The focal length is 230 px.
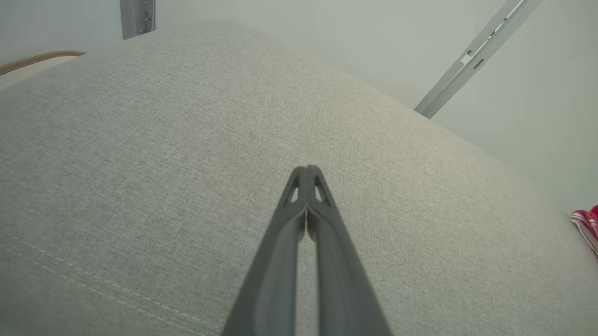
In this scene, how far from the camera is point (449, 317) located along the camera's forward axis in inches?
7.49

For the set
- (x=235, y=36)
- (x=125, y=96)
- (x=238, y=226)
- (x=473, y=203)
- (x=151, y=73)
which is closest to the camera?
(x=238, y=226)

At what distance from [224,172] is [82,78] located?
0.167 meters

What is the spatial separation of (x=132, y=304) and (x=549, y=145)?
45.35 inches

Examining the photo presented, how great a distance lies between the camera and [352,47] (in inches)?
27.87

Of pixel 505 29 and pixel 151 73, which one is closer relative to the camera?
pixel 151 73

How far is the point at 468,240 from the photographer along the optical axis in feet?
0.818

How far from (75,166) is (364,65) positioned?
29.70 inches

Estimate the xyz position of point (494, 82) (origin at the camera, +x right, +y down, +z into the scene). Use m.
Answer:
(0.604, -0.239, 0.679)

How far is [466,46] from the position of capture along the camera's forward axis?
641 millimetres

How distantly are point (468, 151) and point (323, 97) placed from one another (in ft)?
1.036

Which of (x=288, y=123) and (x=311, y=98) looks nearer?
(x=288, y=123)

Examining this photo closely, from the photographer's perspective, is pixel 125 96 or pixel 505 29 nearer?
pixel 125 96

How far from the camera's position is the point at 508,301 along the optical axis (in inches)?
8.65

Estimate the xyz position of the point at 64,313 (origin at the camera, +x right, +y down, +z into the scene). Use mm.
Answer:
(-132, 87, 117)

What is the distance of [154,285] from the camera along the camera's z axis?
0.452 feet

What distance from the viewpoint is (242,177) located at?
19.6cm

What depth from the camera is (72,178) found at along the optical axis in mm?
150

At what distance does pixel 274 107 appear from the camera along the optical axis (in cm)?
27.2

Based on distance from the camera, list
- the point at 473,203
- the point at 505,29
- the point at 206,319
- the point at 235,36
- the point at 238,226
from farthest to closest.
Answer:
1. the point at 505,29
2. the point at 235,36
3. the point at 473,203
4. the point at 238,226
5. the point at 206,319

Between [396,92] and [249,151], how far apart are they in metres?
0.701

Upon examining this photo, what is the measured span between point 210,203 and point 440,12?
763 millimetres

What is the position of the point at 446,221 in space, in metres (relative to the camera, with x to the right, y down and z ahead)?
(0.168, 0.070, 0.255)
